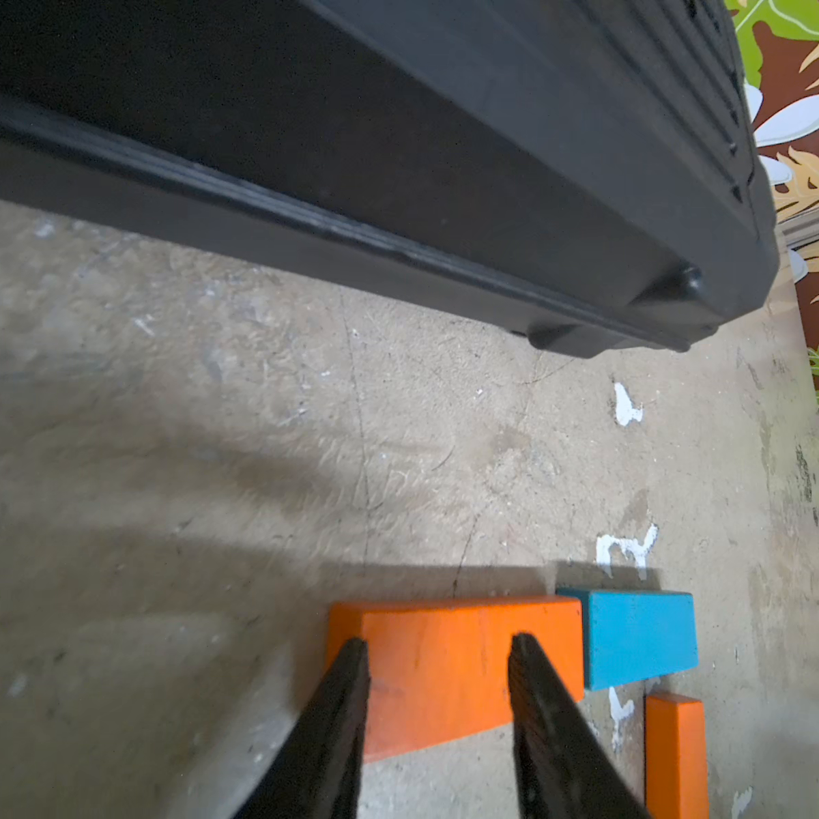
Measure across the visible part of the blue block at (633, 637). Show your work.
True size ≈ 3.3 cm
Edges: (623, 591), (642, 679)
Size in pixels = √((642 − 623)² + (679 − 591)²) = 90 px
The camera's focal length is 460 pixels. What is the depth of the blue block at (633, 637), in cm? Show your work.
Depth = focal length × true size ÷ size in pixels = 460 × 3.3 ÷ 90 = 16.9 cm
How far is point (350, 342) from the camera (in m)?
0.130
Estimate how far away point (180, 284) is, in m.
0.102
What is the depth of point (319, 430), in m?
0.119
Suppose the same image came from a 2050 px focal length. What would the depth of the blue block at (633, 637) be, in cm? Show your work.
Depth = focal length × true size ÷ size in pixels = 2050 × 3.3 ÷ 90 = 75.2 cm
